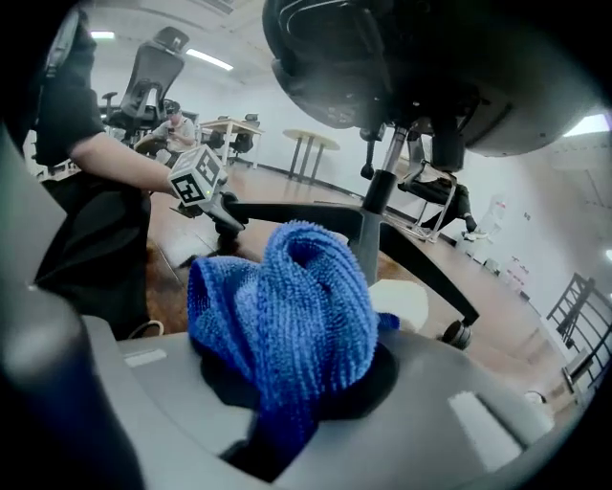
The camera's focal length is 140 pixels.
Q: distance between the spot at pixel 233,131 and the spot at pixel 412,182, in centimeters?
About 320 centimetres, straight-line.

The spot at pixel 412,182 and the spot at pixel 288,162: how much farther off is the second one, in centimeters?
Roughly 171 centimetres.

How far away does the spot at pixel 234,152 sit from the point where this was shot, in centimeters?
Approximately 272 centimetres.

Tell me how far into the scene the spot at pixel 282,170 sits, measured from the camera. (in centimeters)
It's roughly 280 centimetres from the lens.

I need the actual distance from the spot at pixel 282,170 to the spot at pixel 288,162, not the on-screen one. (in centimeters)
Estimated: 21 centimetres.

